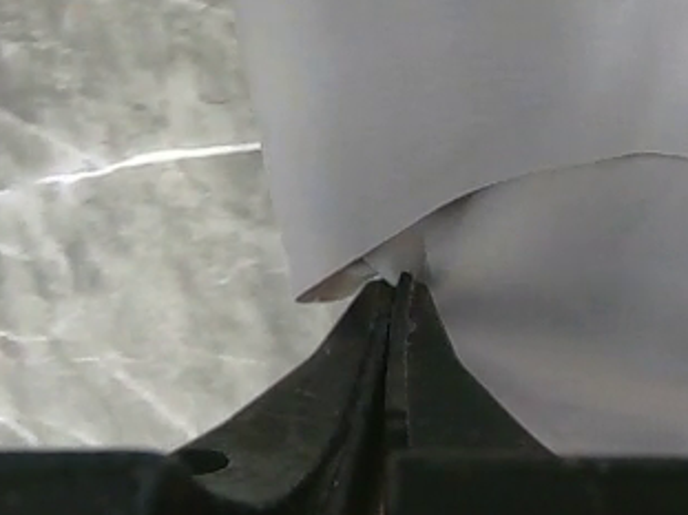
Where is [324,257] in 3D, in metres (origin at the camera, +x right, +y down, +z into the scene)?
(-0.003, 0.000, 0.162)

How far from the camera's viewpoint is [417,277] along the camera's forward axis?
0.509 feet

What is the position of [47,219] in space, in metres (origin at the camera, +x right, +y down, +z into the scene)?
(-0.060, -0.008, 0.182)

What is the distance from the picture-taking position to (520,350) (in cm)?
15.6

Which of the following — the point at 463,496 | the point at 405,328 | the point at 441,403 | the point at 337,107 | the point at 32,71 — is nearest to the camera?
the point at 463,496

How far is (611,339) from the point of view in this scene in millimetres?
150

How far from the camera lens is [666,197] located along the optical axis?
0.134 meters

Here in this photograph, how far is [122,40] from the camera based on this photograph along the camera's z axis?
155 millimetres

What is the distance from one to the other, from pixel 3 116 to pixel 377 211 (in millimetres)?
77

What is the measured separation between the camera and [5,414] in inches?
8.58

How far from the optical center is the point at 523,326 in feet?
0.504

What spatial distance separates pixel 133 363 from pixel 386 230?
0.235 feet

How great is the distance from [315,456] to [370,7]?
80 millimetres

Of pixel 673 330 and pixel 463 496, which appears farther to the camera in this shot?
pixel 673 330

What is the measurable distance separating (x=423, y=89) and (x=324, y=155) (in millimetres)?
23

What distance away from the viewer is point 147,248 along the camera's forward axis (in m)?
0.177

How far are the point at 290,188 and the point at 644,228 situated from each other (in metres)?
0.062

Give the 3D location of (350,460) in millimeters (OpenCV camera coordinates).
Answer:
(1, 18, 81)

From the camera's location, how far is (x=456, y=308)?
0.155 m

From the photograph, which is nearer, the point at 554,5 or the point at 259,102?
the point at 554,5

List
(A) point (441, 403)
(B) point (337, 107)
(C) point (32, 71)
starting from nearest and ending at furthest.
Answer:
(A) point (441, 403)
(B) point (337, 107)
(C) point (32, 71)
